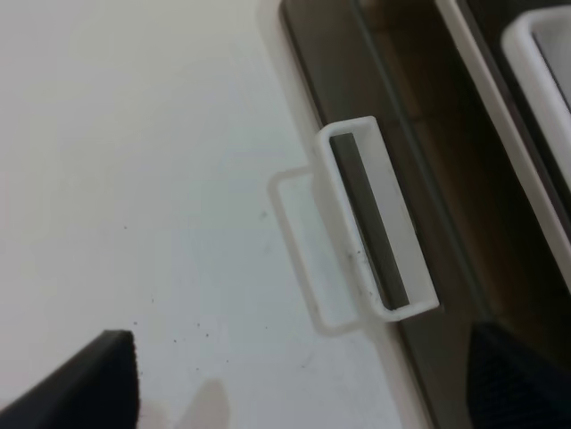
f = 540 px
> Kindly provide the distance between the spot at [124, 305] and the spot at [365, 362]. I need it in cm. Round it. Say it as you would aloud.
Fourteen centimetres
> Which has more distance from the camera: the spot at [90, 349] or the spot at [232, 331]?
The spot at [232, 331]
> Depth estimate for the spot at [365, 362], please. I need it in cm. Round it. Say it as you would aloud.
Thirty-two centimetres
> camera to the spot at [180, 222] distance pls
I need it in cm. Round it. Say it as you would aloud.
Thirty centimetres
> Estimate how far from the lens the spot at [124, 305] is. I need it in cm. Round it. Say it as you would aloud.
Twenty-eight centimetres
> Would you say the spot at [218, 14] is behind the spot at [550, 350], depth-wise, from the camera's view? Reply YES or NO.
YES
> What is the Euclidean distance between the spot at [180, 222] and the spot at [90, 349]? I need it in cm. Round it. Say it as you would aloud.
Twenty centimetres
